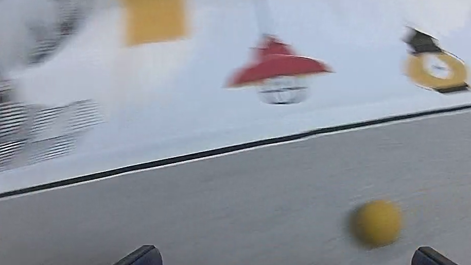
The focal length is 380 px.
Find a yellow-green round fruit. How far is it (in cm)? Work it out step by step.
Location: (378, 220)
Edge pixels: (377, 200), (377, 247)
Size in the image = 247 − 200 = 47 px
Actual size ≈ 2.8 cm
Depth = focal length × actual size ÷ size in the image = 380 × 2.8 ÷ 47 = 22.6 cm
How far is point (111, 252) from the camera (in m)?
0.220
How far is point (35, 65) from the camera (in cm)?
29.7
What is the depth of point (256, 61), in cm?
31.2
